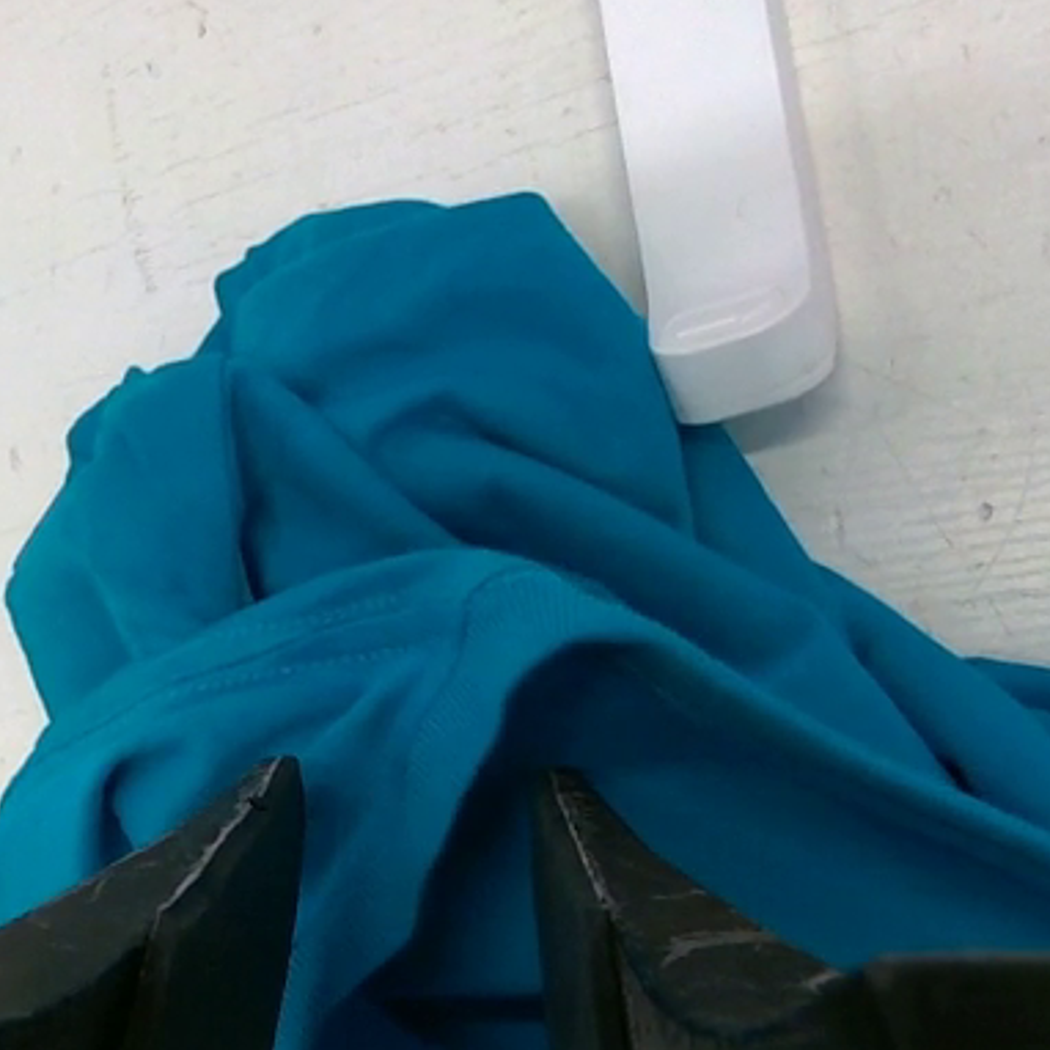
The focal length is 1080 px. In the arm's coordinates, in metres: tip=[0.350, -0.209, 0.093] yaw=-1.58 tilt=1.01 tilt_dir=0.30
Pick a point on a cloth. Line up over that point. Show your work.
Cloth: pixel (408, 542)
Spot straight below the gripper: (413, 785)
Error right in the image ≈ -0.013 m
Error up in the image ≈ 0.038 m
Image right, in the arm's axes = (cos(yaw), sin(yaw)) = (cos(-1.58), sin(-1.58)) = (-0.009, -1.000)
Image up, in the arm's axes = (-sin(yaw), cos(yaw)) = (1.000, -0.009)
Move = error right · image right + error up · image up = -0.013 · (-0.009, -1.000) + 0.038 · (1.000, -0.009) = (0.038, 0.013) m
New position = tip + move = (0.350, -0.209) + (0.038, 0.013) = (0.388, -0.196) m
Distance to move = √(0.038² + 0.013²) = 0.040 m
Lined up before moving (within 0.02 m)? 0.040 ≥ 0.02, so no
